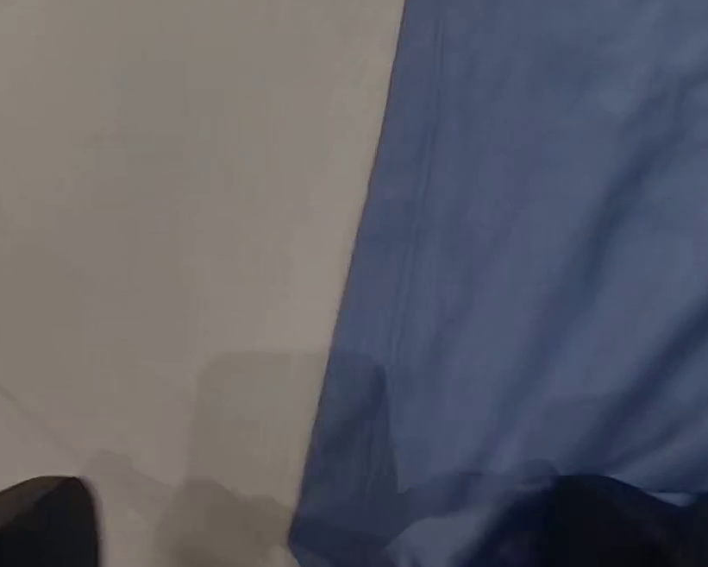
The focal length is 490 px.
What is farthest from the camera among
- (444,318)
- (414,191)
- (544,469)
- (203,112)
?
(203,112)

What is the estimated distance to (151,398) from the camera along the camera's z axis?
0.132 m

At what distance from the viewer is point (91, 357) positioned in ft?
0.454

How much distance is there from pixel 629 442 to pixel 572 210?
7.5 centimetres

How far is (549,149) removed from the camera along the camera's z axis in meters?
0.163

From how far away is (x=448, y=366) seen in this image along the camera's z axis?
5.16 inches

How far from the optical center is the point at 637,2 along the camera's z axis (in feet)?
0.704

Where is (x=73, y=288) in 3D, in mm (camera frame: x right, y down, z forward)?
(-96, 3, 150)

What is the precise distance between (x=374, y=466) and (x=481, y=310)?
53 millimetres

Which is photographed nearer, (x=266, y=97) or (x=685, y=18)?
(x=266, y=97)

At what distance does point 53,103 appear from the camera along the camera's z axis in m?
0.198

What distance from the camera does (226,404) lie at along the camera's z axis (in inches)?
5.16

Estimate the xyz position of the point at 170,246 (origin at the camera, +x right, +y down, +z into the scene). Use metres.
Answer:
(-0.061, -0.012, 0.156)

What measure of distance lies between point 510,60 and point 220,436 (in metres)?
0.183

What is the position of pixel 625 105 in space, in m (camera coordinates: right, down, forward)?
(0.111, -0.070, 0.171)

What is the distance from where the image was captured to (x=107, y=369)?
0.137 meters

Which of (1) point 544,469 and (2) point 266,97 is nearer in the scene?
(1) point 544,469

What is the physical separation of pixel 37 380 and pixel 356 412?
0.338 feet

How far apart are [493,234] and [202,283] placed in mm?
92

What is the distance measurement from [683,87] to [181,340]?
230 millimetres

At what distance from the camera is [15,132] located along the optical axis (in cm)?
19.2

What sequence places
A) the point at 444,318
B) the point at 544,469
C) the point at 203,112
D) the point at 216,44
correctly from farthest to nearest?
1. the point at 216,44
2. the point at 203,112
3. the point at 444,318
4. the point at 544,469

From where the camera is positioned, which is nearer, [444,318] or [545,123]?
[444,318]
